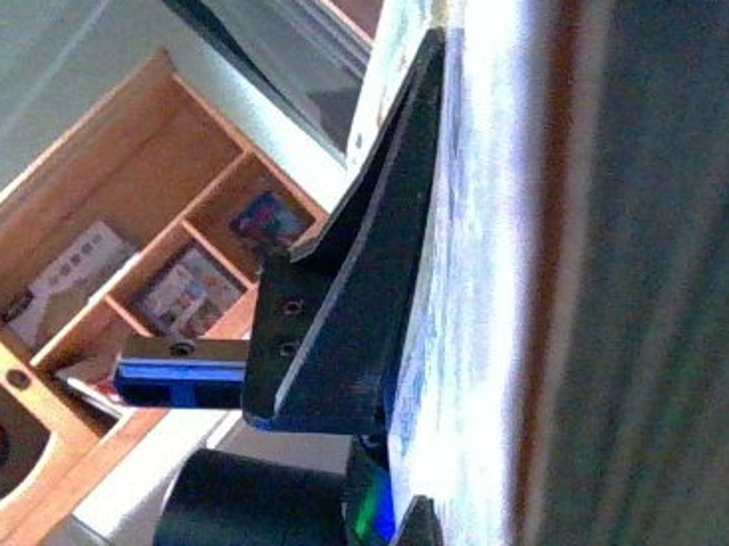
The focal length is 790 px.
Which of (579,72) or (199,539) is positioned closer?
(579,72)

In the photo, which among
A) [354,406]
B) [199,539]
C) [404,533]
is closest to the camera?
[404,533]

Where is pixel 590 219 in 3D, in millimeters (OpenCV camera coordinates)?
(26, -6, 90)

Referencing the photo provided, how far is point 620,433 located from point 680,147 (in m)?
0.03

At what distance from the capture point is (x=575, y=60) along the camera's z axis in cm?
9.2

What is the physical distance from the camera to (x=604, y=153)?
9.0cm

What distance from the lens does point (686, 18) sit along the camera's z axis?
0.283 ft

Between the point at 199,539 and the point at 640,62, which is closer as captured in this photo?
the point at 640,62

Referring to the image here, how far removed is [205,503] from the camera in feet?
0.74

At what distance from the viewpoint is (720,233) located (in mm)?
86

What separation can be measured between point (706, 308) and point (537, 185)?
0.079 feet

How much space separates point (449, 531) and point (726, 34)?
6.1 centimetres

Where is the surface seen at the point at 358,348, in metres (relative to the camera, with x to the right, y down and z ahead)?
(-0.001, 0.017, 0.181)

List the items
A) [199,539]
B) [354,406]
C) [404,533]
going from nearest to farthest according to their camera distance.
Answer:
1. [404,533]
2. [354,406]
3. [199,539]

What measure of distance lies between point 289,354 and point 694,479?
12.1 cm

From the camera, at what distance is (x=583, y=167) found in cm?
9.1

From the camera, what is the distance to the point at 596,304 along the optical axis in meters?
0.09

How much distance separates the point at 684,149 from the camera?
87mm

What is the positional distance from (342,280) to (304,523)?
8.4 centimetres

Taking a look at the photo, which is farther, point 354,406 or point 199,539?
point 199,539

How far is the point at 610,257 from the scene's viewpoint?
0.09m

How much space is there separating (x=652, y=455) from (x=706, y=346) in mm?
14

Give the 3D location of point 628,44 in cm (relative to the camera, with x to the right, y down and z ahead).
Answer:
(2.9, -2.5, 8.8)
